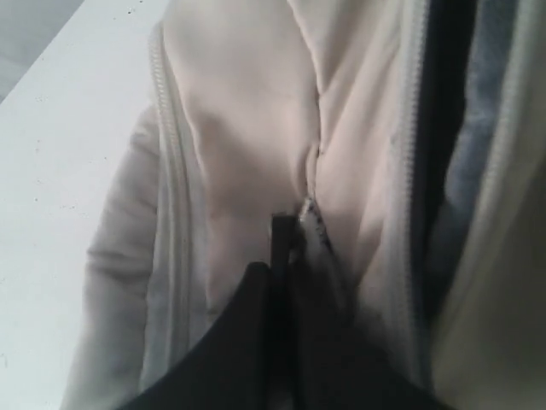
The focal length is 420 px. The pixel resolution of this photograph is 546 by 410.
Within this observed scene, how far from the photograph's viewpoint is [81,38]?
0.401 metres

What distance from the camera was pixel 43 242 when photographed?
1.194 ft

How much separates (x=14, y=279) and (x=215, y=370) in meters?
0.381

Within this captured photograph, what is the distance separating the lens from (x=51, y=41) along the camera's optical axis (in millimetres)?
433

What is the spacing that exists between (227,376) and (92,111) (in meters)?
0.344

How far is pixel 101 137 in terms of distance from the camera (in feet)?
1.145

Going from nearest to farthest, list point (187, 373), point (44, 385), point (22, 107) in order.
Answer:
point (187, 373)
point (44, 385)
point (22, 107)

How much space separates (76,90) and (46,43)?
96 millimetres

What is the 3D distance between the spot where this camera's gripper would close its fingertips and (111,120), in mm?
277

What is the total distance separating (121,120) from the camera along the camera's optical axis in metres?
0.339

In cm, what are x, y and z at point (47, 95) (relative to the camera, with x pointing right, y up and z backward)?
(-21.9, 8.9, -41.5)

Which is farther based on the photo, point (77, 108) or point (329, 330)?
point (77, 108)

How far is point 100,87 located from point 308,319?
0.338 metres

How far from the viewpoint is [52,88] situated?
41.2cm

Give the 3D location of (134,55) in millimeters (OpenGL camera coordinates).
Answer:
(-113, 107, -347)

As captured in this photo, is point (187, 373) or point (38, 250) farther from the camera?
point (38, 250)

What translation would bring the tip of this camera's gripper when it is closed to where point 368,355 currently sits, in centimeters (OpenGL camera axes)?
(1.6, 0.1, 4.3)

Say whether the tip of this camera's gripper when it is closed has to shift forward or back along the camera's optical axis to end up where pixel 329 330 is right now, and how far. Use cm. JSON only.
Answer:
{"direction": "back", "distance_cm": 3.6}

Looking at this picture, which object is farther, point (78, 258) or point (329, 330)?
point (78, 258)

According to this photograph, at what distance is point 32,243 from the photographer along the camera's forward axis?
37.3 cm

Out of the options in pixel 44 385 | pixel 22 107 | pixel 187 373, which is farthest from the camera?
pixel 22 107

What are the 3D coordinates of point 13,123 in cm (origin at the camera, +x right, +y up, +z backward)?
(-26.9, 6.5, -44.2)

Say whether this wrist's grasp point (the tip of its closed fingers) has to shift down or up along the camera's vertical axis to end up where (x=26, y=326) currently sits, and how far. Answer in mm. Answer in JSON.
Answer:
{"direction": "down", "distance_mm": 84}

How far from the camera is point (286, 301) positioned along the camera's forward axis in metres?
0.098

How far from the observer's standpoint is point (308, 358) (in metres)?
0.074

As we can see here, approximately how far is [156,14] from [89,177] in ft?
0.468

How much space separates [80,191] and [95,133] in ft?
0.164
